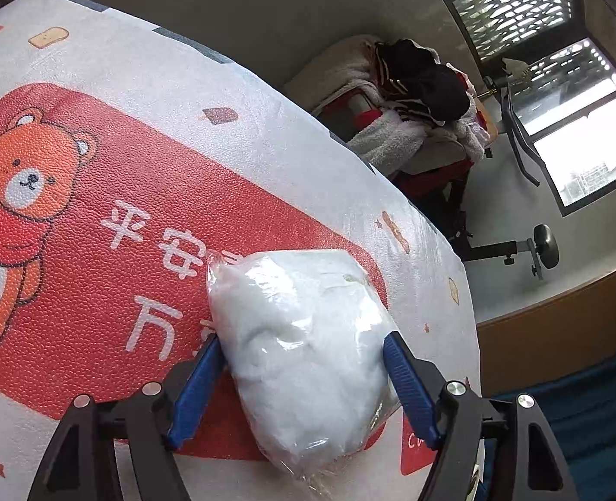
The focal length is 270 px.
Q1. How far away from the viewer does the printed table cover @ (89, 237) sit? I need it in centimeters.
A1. roughly 9.8 centimeters

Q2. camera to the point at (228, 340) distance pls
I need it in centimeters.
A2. roughly 10.1 centimeters

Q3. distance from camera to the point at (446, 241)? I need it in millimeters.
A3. roughly 485 millimeters

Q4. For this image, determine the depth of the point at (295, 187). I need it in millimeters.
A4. roughly 221 millimeters

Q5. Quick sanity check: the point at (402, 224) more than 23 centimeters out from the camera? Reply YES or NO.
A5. YES

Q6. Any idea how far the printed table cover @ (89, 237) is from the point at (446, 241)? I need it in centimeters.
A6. roughly 54.7 centimeters

